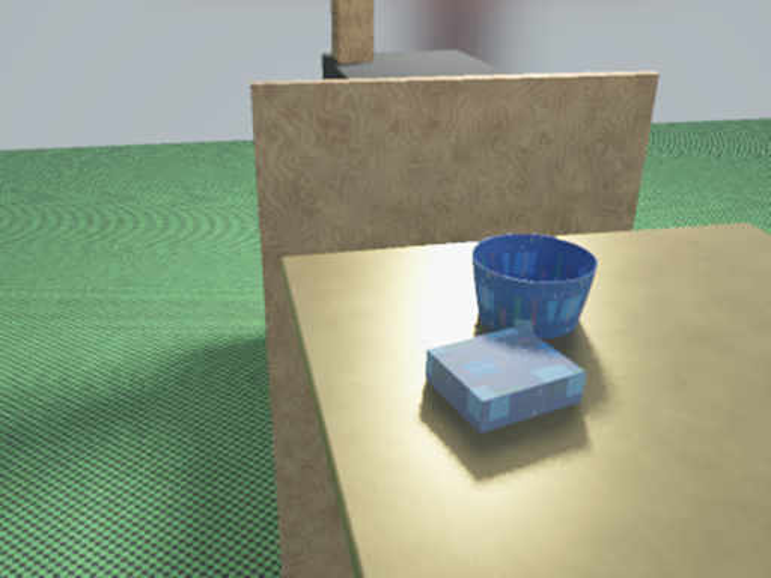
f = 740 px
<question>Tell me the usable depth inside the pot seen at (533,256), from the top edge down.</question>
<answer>approximately 6.1 cm</answer>
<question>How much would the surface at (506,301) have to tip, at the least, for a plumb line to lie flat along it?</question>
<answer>approximately 9 deg</answer>
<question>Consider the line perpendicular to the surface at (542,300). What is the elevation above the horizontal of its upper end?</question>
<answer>approximately 8 deg</answer>
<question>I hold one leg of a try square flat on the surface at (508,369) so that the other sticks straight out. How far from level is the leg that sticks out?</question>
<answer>approximately 90 deg</answer>
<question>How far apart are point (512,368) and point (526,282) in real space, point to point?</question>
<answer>approximately 11.0 cm</answer>
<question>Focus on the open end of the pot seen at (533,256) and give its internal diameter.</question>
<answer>approximately 12.8 cm</answer>
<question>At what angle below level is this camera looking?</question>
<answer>approximately 26 deg</answer>
